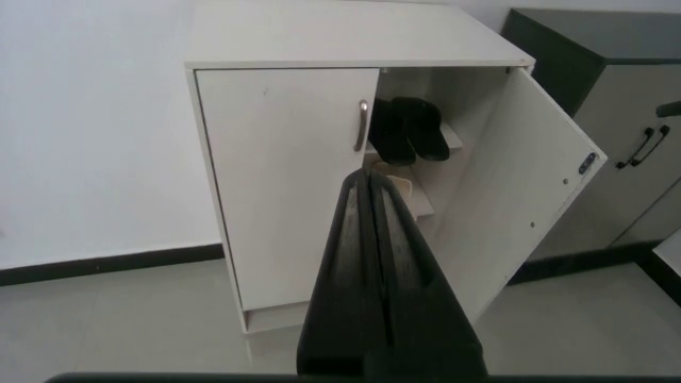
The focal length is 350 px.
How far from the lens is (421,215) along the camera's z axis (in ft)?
2.94

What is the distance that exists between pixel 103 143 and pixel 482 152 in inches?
32.38

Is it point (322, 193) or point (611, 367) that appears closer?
point (322, 193)

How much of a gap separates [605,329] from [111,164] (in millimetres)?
1571

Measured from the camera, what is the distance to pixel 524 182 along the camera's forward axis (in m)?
0.60

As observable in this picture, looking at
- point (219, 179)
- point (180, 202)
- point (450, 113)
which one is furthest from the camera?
point (180, 202)

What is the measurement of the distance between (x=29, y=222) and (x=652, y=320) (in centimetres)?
195.0

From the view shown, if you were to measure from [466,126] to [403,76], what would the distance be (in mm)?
212

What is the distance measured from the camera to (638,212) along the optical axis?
3.522ft

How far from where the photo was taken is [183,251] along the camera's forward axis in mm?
1078

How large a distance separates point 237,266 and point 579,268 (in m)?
1.24

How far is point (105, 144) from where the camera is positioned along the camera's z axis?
0.79 metres

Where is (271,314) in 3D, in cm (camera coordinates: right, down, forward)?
(-19.5, 34.5, 101.3)

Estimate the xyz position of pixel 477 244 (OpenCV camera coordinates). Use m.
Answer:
(0.301, 0.104, 0.751)

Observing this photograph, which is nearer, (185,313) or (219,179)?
(219,179)

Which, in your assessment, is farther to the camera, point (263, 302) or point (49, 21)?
point (263, 302)

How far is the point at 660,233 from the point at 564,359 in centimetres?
61.1

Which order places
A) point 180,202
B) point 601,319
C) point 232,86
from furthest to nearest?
point 601,319, point 180,202, point 232,86

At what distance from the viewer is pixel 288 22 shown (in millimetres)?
556

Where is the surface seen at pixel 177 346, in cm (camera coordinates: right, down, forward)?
(-44.2, 41.2, 94.6)

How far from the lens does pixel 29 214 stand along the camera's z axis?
869 millimetres

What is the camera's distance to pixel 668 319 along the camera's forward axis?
120.7cm

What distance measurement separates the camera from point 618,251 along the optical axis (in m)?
1.27
